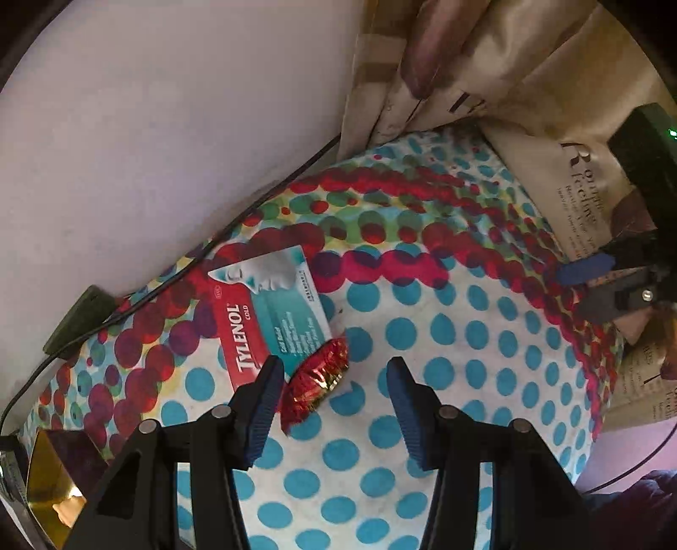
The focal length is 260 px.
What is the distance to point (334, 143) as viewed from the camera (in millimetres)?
235

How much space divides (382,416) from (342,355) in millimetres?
56

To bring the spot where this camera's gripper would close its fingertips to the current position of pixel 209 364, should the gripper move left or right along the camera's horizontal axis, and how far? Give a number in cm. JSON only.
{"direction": "left", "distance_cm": 9.9}

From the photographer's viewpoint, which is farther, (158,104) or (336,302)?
(336,302)

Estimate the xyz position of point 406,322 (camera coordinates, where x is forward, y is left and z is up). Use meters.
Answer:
(0.197, -0.051, -0.027)

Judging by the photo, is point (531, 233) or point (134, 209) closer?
point (134, 209)

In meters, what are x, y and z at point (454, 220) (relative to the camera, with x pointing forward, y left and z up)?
(0.245, -0.117, 0.069)

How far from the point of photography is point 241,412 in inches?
2.90

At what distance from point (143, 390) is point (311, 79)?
0.942 feet

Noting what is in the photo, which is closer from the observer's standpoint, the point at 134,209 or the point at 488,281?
the point at 134,209

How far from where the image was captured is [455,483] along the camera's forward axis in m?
0.045

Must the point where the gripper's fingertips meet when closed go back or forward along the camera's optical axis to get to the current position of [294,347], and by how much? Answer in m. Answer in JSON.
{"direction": "forward", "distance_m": 0.029}

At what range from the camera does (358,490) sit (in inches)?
5.61

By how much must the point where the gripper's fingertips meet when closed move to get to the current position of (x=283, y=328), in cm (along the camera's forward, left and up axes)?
(3.3, 3.7, 0.8)

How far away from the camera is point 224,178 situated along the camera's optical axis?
0.624ft

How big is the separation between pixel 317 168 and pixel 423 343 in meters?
0.195

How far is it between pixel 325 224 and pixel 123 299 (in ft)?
0.676

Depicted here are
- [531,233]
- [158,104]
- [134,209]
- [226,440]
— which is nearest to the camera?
[226,440]

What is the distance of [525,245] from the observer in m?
0.245

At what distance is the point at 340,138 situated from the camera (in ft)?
0.772

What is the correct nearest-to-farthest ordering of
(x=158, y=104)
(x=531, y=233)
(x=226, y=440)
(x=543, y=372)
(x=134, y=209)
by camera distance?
(x=226, y=440), (x=158, y=104), (x=134, y=209), (x=543, y=372), (x=531, y=233)

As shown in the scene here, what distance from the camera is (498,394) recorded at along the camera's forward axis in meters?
0.176

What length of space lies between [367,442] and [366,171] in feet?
0.829

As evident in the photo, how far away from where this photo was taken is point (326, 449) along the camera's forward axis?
0.155m

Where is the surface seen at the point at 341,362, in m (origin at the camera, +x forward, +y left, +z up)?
(0.160, 0.000, -0.047)

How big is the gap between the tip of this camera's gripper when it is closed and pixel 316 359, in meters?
0.031
